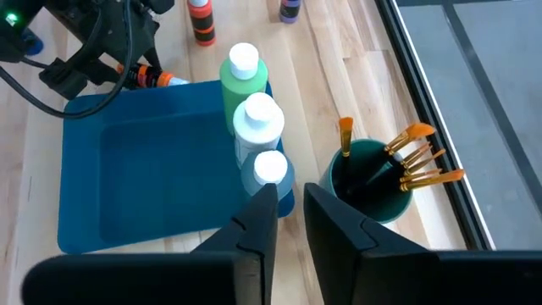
The gripper tips — how far from the brush cup at x=373, y=182?
22.6 centimetres.
